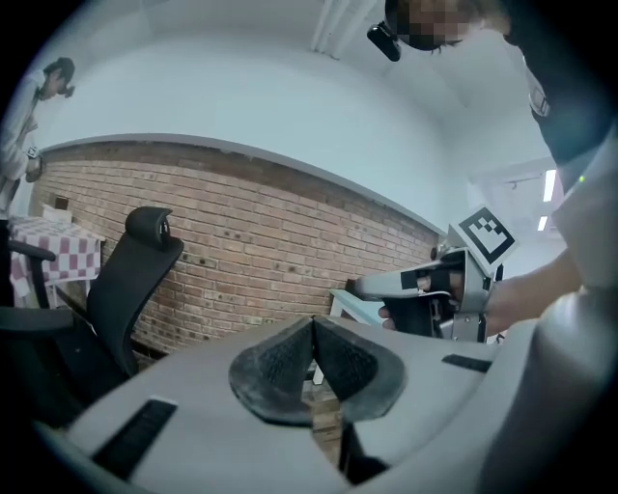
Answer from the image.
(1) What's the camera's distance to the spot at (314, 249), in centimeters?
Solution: 88.3 cm
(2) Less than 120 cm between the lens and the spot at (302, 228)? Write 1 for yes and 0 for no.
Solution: 1
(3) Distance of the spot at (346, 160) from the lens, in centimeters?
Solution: 79.2 cm
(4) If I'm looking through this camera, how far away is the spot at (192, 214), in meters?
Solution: 0.667 m
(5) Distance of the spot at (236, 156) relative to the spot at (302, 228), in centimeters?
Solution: 59.2 cm
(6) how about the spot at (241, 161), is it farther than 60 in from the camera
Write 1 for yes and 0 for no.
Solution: 0
